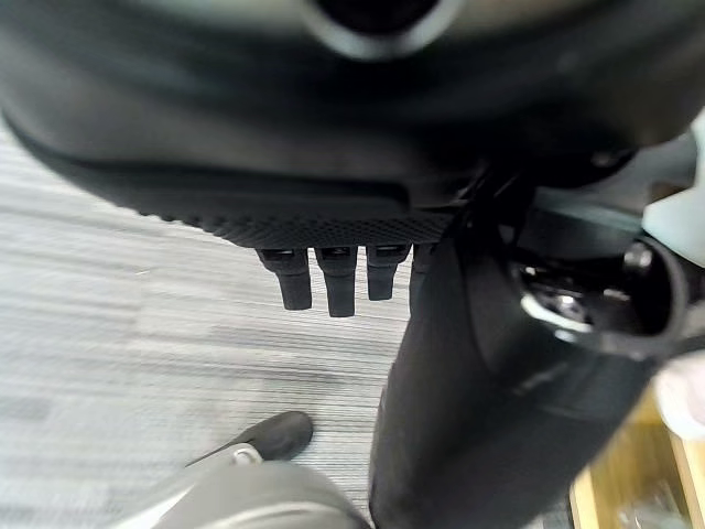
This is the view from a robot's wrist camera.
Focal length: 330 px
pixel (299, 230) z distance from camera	8.3 centimetres.
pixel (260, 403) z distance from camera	52.5 centimetres.
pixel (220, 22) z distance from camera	4.1 centimetres.
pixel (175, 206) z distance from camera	6.8 centimetres.
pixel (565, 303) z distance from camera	5.2 centimetres.
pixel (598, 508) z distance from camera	51.3 centimetres.
